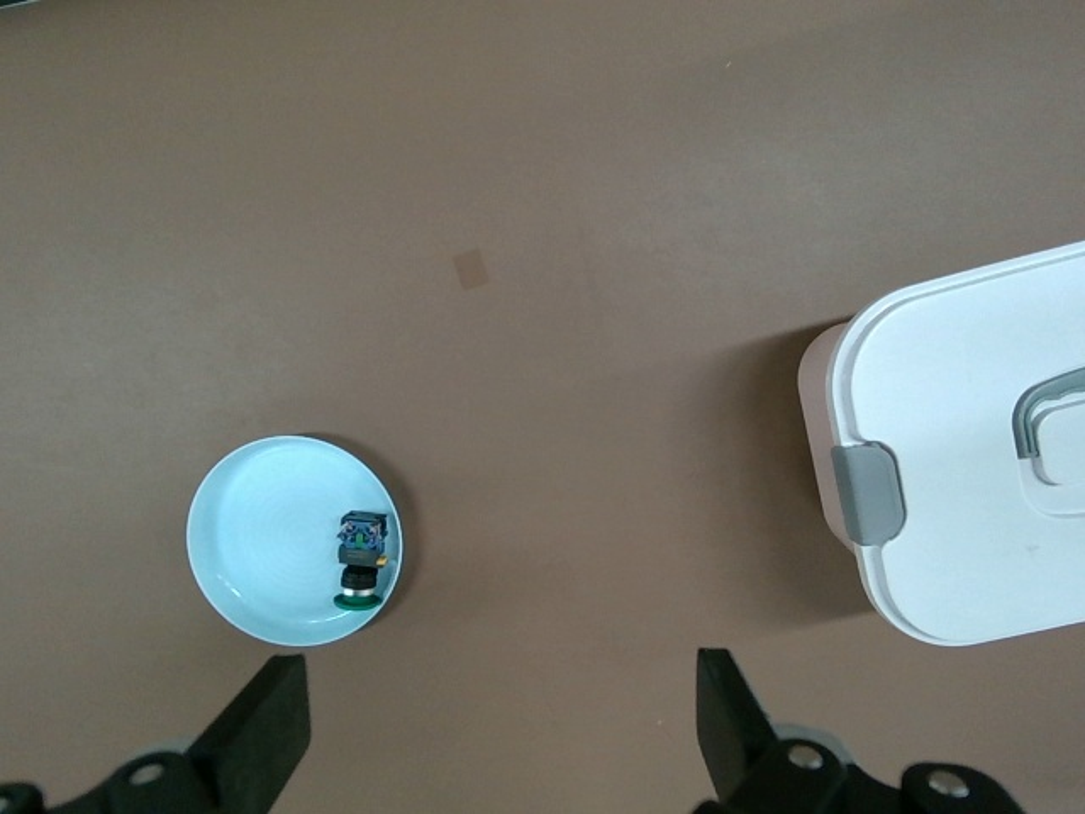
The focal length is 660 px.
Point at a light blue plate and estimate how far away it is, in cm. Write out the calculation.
Position in the image: (265, 512)
Edges: (189, 540), (400, 540)
Size in the image = 400 - 189 = 211 px
Physical size: about 18.4 cm
Distance = focal length * physical size / size in the image = 660 * 18.4 / 211 = 57.6 cm
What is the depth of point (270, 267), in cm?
55.0
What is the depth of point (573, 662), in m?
0.58
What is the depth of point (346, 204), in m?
0.54
